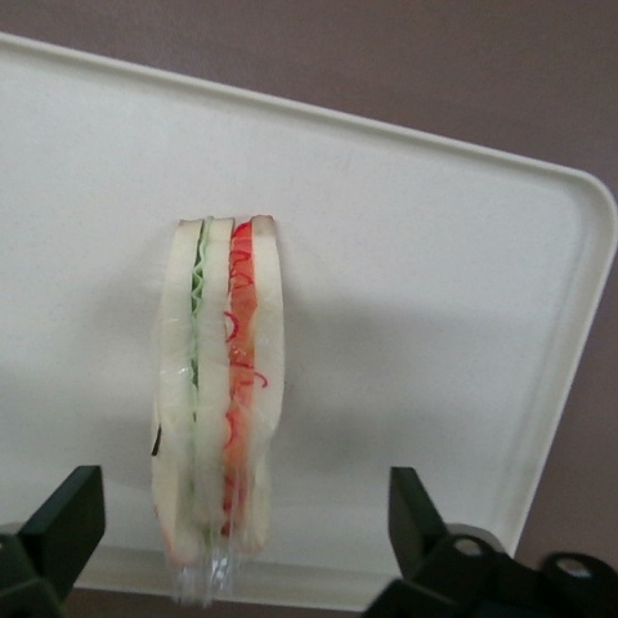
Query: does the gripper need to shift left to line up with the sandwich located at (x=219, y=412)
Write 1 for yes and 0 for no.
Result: 1
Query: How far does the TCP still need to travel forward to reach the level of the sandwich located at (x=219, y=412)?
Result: It's 0.8 inches.
